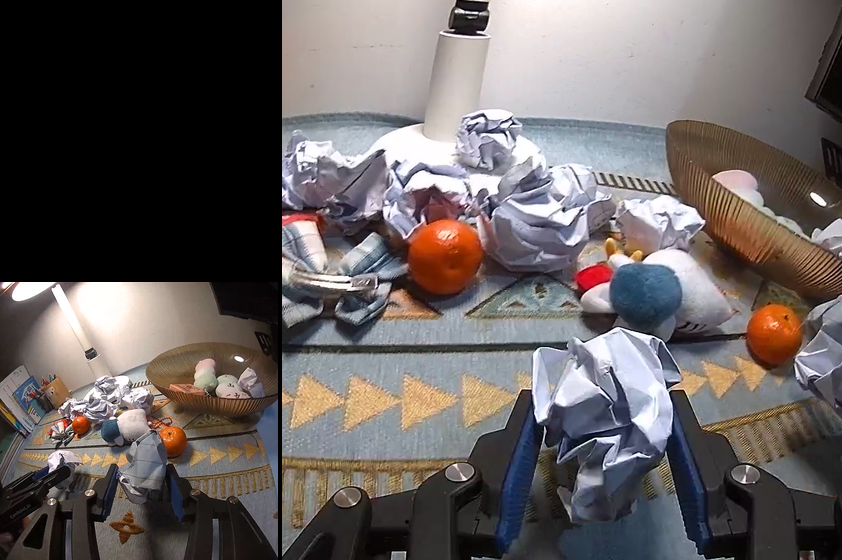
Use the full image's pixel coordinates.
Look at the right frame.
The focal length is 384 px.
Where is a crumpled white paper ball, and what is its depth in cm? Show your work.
Position in the image: (612, 404)
Endpoints: (547, 442), (674, 407)
Size in the image = sqrt((674 - 547)^2 + (442 - 407)^2) = 132 px
Real size: about 3.7 cm
Distance = focal length * real size / size in the image = 384 * 3.7 / 132 = 10.8 cm
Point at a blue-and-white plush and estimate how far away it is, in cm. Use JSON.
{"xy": [659, 291], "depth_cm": 19.5}
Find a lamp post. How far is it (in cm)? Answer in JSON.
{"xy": [465, 60], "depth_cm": 26.0}
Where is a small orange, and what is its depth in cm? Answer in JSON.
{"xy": [772, 333], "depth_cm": 22.1}
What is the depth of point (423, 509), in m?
0.064
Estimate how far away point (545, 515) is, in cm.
13.4
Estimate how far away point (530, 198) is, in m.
0.214
